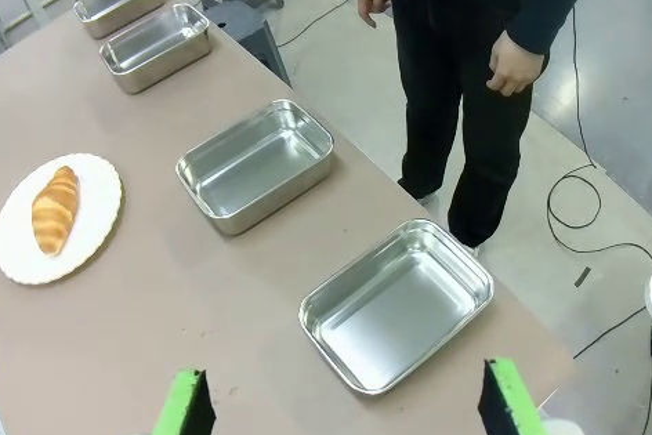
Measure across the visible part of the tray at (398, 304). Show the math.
Physical size ≈ 13.2 cm
Edges: (357, 258), (436, 351)
Size in the image = √((436 - 357)² + (351 - 258)²) = 122 px
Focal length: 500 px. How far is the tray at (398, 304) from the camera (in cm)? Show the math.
Distance from the camera = focal length · physical size / size in the image = 500 · 13.2 / 122 = 54.1 cm
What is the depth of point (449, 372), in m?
0.506
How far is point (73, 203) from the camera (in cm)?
65.5
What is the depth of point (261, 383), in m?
0.521
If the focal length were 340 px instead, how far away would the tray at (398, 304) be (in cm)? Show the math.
Distance from the camera = focal length · physical size / size in the image = 340 · 13.2 / 122 = 36.8 cm
